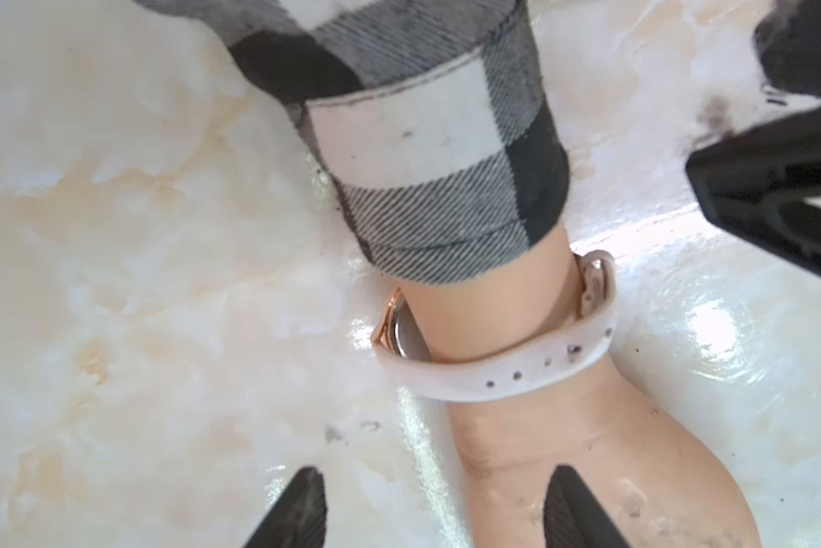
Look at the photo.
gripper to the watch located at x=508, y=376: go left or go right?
Hmm, right.
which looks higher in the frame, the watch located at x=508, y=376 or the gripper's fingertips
In the frame, the watch located at x=508, y=376 appears higher than the gripper's fingertips.
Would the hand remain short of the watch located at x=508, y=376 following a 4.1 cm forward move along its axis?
no
